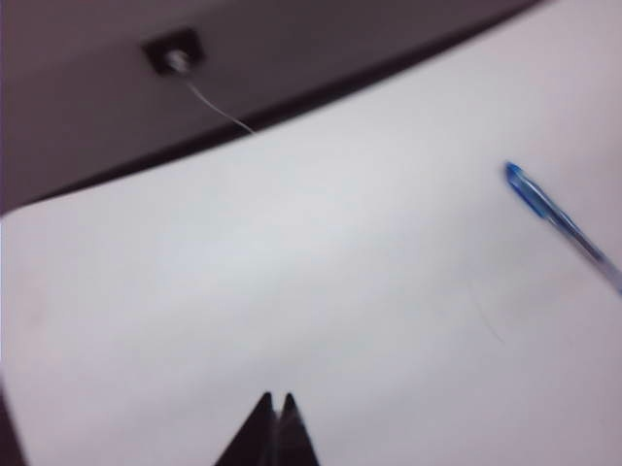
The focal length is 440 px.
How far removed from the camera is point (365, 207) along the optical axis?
1.183 ft

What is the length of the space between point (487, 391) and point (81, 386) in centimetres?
29.7

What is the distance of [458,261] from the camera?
352 mm

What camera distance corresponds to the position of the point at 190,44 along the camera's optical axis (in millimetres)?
744

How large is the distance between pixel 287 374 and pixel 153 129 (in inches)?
29.69

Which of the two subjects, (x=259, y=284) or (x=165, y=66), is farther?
(x=165, y=66)

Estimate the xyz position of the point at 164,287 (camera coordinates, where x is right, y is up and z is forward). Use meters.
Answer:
(-0.119, -0.041, 0.340)

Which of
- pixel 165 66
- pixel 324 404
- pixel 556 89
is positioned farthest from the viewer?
pixel 165 66

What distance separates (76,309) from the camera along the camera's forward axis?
335mm

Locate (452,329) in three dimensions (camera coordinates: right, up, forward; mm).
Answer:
(102, -73, 338)

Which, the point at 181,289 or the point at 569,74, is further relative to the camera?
the point at 569,74

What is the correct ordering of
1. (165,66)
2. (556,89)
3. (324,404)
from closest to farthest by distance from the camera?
1. (324,404)
2. (556,89)
3. (165,66)

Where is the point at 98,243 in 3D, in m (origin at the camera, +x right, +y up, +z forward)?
(-0.173, -0.007, 0.348)

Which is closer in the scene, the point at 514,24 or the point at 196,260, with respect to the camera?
the point at 196,260

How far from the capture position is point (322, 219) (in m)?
0.36

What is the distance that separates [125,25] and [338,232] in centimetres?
52.5

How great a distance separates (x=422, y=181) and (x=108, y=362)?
11.07 inches

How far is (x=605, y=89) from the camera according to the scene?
39.2cm

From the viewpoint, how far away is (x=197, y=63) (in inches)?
31.31

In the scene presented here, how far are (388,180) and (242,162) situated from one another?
0.12 metres

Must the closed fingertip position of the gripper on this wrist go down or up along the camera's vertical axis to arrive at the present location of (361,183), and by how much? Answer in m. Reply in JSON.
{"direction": "up", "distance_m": 0.081}

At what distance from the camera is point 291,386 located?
1.068 ft

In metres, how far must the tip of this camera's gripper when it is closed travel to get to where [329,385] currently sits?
0.24

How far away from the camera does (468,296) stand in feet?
1.13

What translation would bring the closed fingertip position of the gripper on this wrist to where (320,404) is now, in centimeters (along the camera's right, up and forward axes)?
(1.0, -8.7, 22.8)

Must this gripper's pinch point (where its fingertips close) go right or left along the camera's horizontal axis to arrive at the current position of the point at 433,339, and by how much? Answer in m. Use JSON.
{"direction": "right", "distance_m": 0.097}

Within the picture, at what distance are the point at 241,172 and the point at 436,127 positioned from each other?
0.17m
